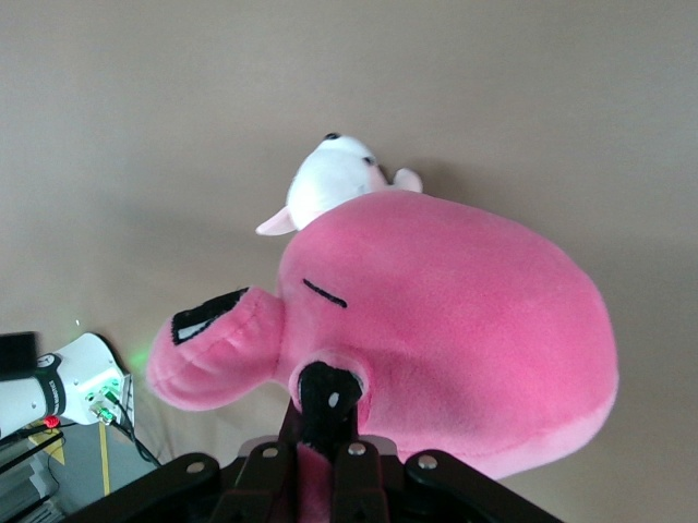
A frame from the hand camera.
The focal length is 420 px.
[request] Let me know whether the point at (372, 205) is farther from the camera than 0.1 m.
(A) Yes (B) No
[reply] A
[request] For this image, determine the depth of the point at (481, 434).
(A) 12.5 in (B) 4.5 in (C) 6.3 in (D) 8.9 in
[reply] C
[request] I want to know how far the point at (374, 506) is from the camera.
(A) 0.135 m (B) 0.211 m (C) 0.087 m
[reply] C
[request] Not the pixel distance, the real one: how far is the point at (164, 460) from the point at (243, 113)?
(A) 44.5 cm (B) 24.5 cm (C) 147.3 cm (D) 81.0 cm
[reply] D
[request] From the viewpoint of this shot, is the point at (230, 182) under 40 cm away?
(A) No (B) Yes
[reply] A
